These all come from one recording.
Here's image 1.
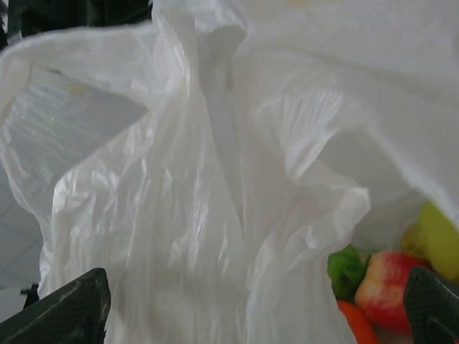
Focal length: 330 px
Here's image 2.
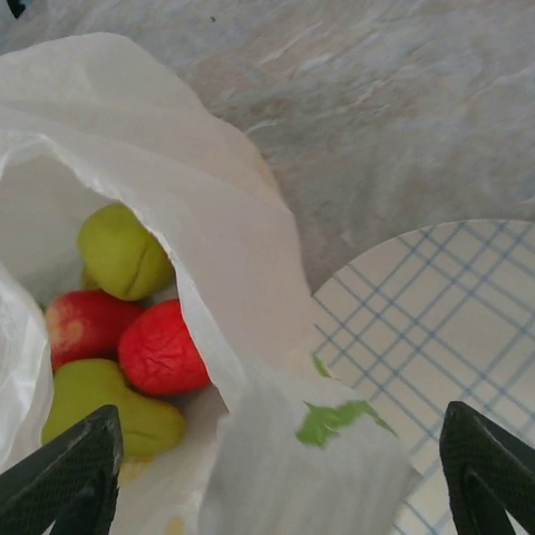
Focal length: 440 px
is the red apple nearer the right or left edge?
left

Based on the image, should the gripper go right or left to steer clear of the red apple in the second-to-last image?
left

